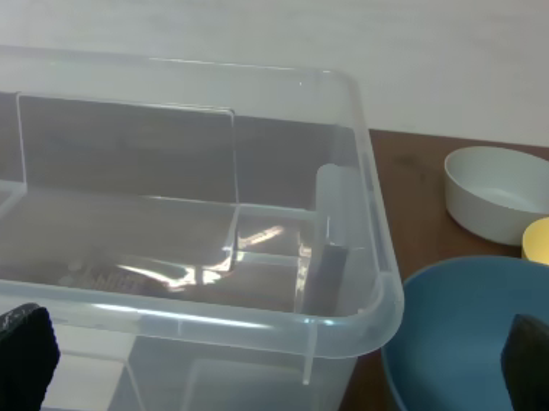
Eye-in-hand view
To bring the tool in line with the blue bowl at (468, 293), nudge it right.
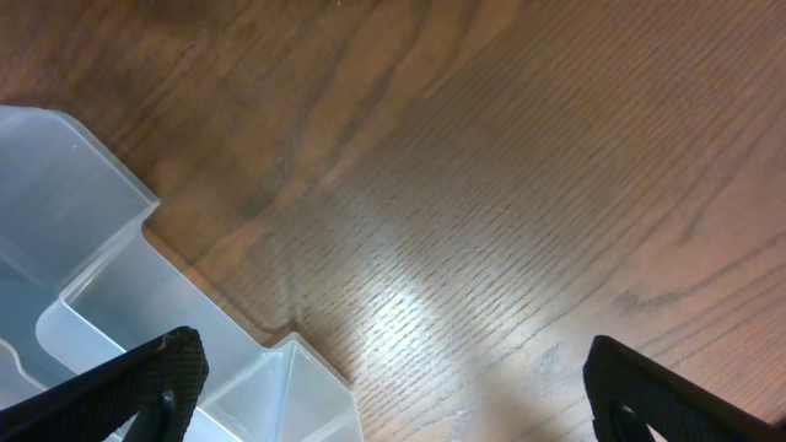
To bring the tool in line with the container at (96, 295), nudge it left.
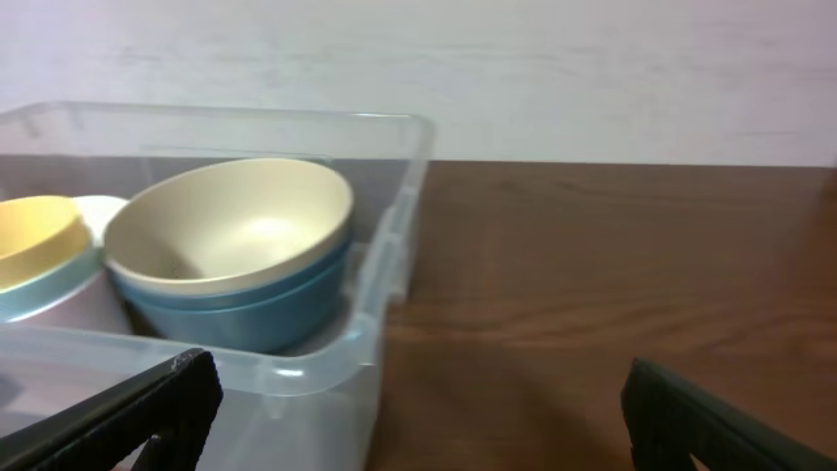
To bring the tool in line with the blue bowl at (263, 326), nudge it left.
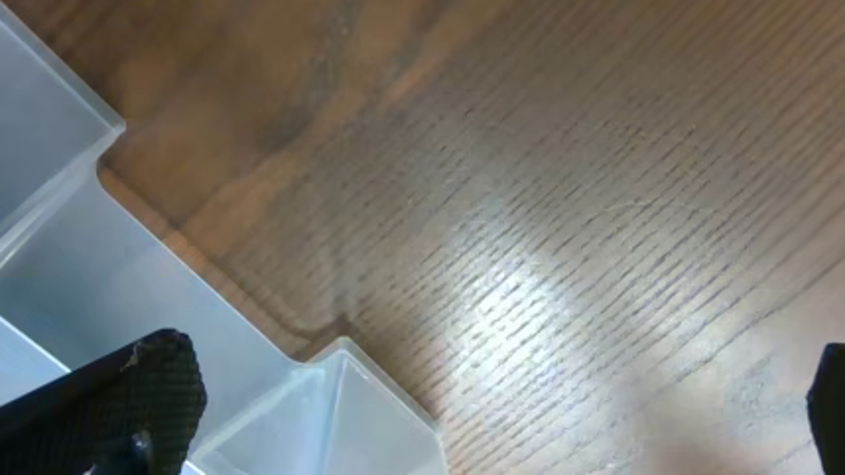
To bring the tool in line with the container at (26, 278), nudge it left.
